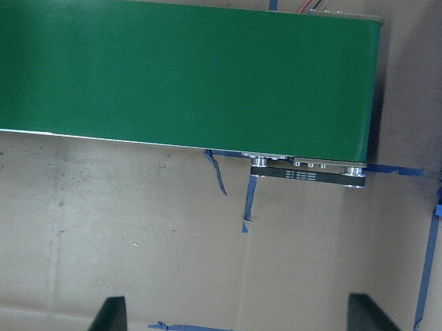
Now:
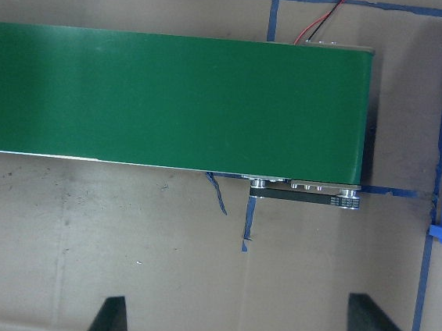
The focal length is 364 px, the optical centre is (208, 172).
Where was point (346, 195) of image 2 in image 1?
[351, 173]
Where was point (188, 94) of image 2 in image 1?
[186, 67]
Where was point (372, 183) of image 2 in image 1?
[378, 162]
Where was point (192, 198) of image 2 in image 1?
[191, 178]
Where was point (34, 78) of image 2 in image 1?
[22, 50]
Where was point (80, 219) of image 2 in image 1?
[74, 200]
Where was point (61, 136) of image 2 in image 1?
[52, 112]
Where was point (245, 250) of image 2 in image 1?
[245, 231]
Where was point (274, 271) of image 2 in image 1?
[275, 252]
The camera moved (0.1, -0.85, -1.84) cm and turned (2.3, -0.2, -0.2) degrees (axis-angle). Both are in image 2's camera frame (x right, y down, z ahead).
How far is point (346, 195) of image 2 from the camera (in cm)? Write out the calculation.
Same point in image 1: (351, 173)
Lens distortion: small
With the camera's turn undone = (351, 173) rotated by (-2.3, 0.2, 0.2) degrees = (353, 188)
Shift in x = 353 - 346 = 7 px, too small to triangulate
Depth ≈ 41.0 cm
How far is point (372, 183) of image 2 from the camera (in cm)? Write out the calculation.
Same point in image 1: (378, 162)
Lens distortion: small
With the camera's turn undone = (378, 162) rotated by (-2.3, 0.2, 0.2) degrees = (380, 177)
Shift in x = 380 - 372 = 8 px, too small to triangulate
Depth ≈ 47.9 cm
